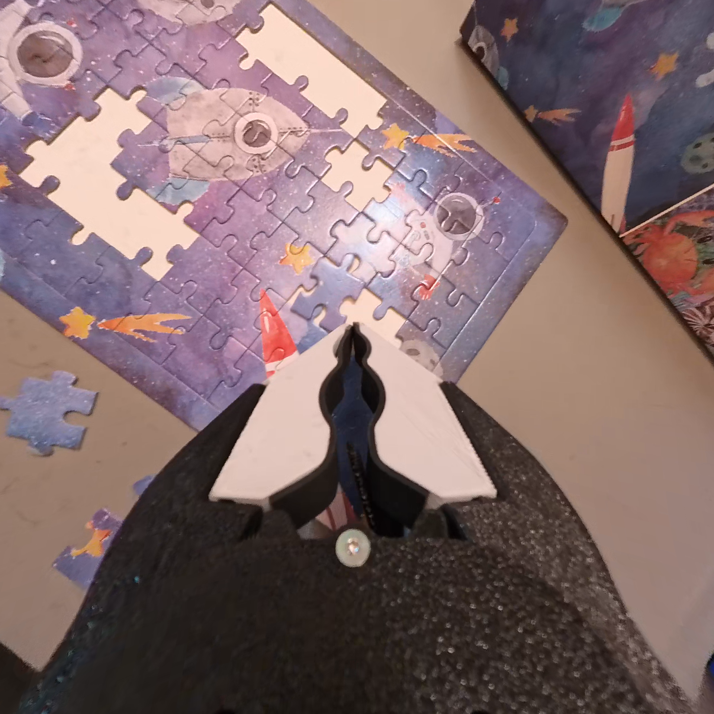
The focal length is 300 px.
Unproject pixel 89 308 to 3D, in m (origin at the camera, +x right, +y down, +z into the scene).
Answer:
(-0.127, -0.023, 0.143)

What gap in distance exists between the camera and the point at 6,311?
138 mm

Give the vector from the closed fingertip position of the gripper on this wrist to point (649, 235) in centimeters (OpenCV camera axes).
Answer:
(16.2, -5.2, 1.3)

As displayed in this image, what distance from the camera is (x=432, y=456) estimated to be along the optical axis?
0.072m

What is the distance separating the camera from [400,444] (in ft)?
0.247

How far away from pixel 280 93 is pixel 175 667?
0.219 metres

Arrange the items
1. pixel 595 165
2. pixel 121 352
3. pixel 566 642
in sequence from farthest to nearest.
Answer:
1. pixel 595 165
2. pixel 121 352
3. pixel 566 642

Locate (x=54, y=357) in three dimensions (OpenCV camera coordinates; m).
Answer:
(-0.141, 0.000, 0.140)

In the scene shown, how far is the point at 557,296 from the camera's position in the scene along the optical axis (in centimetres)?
17.1

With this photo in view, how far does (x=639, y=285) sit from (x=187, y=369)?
25.7 cm

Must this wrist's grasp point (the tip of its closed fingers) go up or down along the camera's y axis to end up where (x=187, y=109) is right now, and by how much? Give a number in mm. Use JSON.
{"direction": "up", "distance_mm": 112}

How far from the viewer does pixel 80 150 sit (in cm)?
14.8

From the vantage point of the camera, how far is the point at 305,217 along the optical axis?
0.157 metres

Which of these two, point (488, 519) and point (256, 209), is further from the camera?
point (256, 209)

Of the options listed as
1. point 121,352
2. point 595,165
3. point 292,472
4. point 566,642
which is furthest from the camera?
point 595,165

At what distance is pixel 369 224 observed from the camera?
0.529ft

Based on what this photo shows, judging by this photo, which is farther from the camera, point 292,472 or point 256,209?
point 256,209

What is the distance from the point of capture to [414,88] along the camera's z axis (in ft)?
0.557

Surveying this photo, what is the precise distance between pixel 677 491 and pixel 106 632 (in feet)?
0.837

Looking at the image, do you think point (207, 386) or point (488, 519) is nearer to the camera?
point (488, 519)

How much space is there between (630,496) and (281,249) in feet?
0.767

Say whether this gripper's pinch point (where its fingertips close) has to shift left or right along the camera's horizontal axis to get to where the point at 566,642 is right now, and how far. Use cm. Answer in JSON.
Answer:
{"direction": "right", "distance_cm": 3.0}

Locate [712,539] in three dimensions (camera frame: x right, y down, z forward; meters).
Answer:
(0.202, 0.104, 0.170)

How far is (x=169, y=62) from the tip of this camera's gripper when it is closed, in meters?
0.167

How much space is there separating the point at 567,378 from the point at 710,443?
96 millimetres

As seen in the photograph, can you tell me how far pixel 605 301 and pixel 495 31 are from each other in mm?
159

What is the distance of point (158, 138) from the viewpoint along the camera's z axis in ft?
0.497
